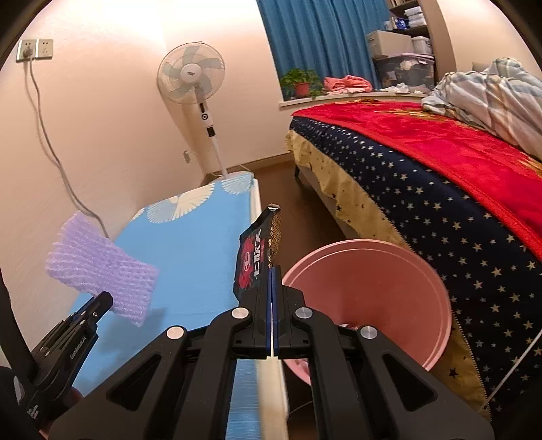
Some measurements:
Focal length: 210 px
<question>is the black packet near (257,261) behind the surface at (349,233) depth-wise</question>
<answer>nope</answer>
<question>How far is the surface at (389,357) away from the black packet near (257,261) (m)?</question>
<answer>The distance is about 0.100 m.</answer>
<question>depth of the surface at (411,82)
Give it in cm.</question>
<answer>Maybe 138.9 cm.</answer>
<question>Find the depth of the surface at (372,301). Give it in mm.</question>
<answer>Approximately 349 mm.</answer>
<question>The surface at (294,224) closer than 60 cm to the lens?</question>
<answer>nope</answer>
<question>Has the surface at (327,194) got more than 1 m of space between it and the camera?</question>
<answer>nope</answer>
